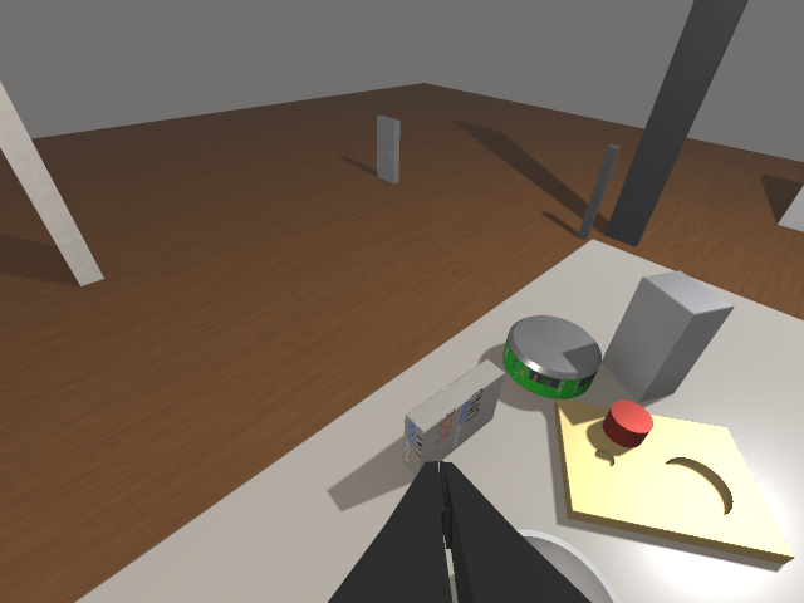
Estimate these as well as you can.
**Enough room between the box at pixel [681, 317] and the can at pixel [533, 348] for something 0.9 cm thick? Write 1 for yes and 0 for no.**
1

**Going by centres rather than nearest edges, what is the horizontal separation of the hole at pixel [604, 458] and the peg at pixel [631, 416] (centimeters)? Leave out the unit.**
3.4

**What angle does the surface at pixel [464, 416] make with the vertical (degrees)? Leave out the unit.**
0

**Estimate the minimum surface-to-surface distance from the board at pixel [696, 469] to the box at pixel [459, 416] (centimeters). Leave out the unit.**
5.4

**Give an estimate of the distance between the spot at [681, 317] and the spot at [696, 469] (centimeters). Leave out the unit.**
11.8

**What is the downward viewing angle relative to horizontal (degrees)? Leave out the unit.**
38

